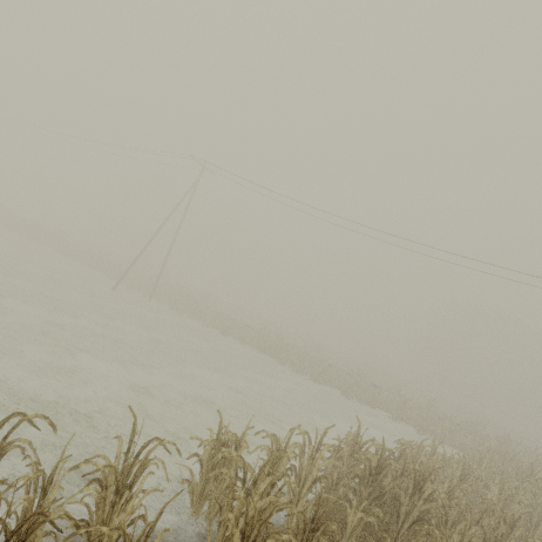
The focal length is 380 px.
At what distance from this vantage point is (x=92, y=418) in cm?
820

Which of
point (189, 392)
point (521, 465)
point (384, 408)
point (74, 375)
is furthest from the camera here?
point (384, 408)

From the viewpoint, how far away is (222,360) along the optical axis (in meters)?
22.1

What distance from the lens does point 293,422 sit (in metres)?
15.6

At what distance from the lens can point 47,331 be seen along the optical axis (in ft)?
42.8

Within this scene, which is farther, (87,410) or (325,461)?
(87,410)

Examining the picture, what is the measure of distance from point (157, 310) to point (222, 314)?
5676 mm

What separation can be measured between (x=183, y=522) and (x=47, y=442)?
299 cm

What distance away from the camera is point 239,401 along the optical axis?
50.0 feet

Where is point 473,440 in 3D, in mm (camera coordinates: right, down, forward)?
(12049, 10216, 22172)

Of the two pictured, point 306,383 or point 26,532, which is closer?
point 26,532

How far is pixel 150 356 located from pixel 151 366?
1640mm

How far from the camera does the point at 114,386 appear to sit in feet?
35.4

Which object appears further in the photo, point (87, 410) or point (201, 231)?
point (201, 231)

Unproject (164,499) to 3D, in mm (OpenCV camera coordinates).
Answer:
(-1834, 3938, 6052)

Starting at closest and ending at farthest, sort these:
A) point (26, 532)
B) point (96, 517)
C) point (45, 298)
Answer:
point (26, 532) → point (96, 517) → point (45, 298)
